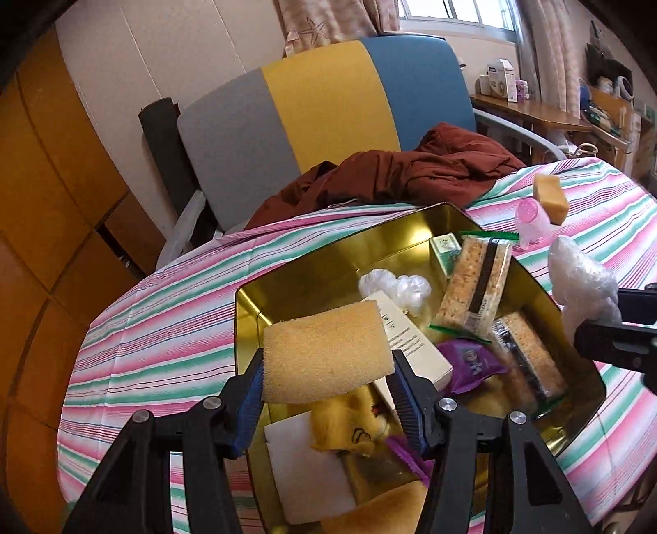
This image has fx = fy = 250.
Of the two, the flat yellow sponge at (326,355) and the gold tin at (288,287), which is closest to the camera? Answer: the flat yellow sponge
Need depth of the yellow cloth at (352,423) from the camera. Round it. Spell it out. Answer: fifteen centimetres
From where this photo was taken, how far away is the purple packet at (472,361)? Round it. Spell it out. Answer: sixteen centimetres
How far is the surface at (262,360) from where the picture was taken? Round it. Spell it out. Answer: ten centimetres
